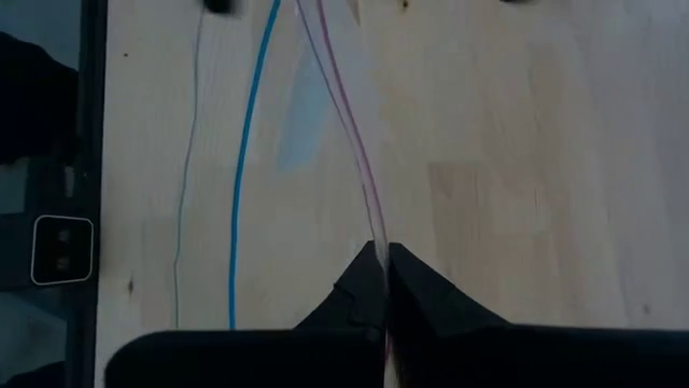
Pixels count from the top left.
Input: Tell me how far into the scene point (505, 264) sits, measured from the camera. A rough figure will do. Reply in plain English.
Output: I'd estimate 251 millimetres.
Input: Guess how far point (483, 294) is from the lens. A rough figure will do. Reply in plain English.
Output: Roughly 249 millimetres from the viewpoint.
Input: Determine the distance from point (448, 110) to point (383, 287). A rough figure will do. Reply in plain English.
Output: Around 223 millimetres.
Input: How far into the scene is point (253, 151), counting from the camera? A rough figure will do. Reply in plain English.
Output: The camera is 264 millimetres from point (253, 151).
